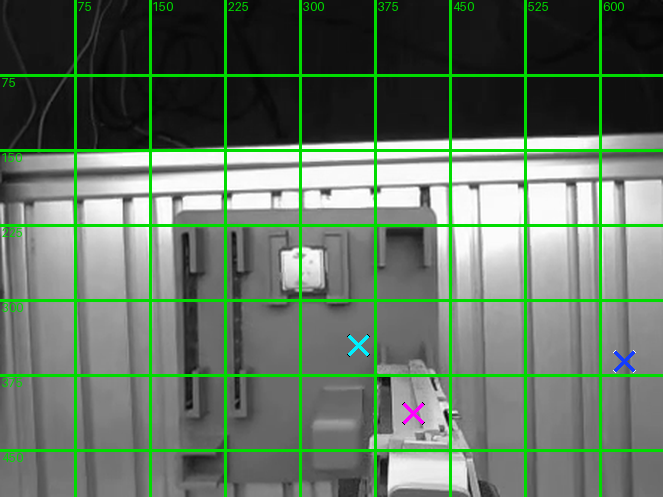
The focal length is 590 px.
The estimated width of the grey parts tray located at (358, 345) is 7.8 in.
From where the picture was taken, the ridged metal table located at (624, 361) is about 19.2 in away.
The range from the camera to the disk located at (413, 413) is 7.0 in.
